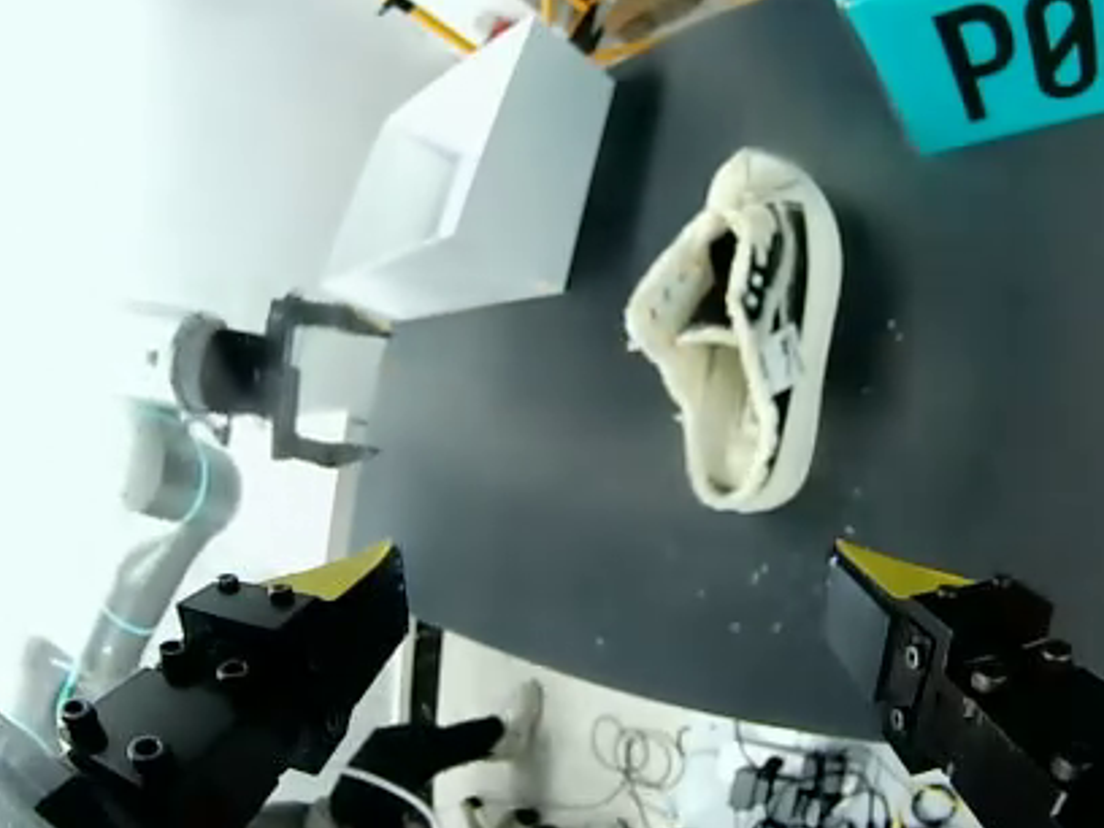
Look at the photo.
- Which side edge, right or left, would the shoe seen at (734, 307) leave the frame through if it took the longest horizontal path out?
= left
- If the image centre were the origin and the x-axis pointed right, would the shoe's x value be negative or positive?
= positive
